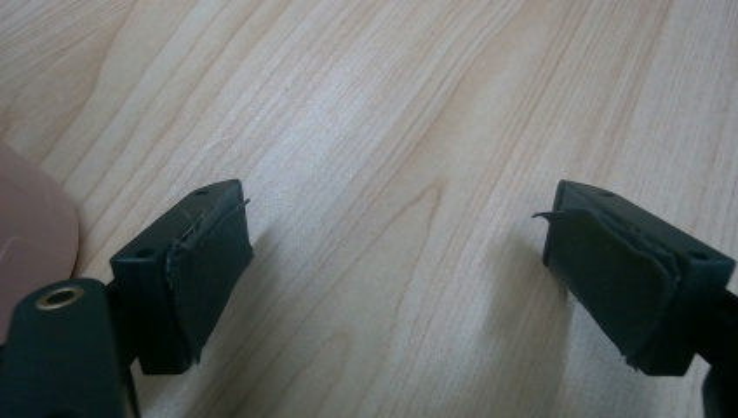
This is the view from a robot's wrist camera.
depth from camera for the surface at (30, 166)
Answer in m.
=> 0.091 m.
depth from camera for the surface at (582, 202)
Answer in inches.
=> 3.1 in.
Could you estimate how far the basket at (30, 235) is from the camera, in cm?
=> 8.2 cm.
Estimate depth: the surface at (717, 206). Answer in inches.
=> 4.3 in.
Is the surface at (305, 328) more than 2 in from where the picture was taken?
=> Yes.
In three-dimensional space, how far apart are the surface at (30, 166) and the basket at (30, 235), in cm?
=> 2.0 cm.
